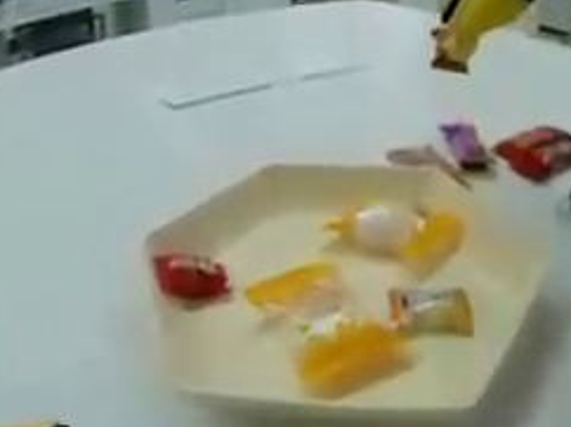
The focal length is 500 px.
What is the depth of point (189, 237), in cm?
28.8
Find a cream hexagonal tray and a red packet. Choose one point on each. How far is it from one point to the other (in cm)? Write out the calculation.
Cream hexagonal tray: at (253, 215), depth: about 32.5 cm
Red packet: at (194, 279), depth: about 26.0 cm
Gap in the image plane: about 4.1 cm
Depth gap = 32.5 - 26.0 = 6.5 cm
Straight-line distance = sqrt(gap in the image plane^2 + depth gap^2) = sqrt(4.1^2 + 6.5^2) = 7.7 cm
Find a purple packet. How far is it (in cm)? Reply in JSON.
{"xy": [461, 147], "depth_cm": 43.0}
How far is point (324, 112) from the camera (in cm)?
53.5
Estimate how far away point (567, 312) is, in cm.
26.8
